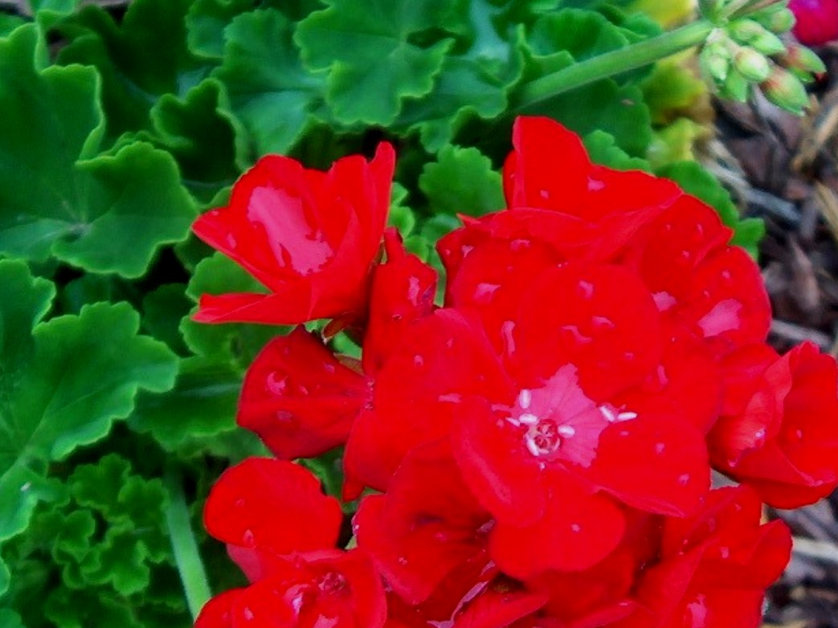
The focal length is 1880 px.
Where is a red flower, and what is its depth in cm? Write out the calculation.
Location: (549, 412)
Opposite edges: (372, 406), (709, 422)
Apparent span = sqrt((709 - 372)^2 + (422 - 406)^2) = 337 px
True span ≈ 4.5 cm
Depth = focal length * true span / apparent span = 1880 * 4.5 / 337 = 25.1 cm
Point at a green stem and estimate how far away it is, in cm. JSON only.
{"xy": [187, 555], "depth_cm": 33.2}
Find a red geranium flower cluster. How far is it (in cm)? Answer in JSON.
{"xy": [507, 466], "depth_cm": 24.2}
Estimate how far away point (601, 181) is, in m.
0.271
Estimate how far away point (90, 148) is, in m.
0.333
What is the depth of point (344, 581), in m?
0.258
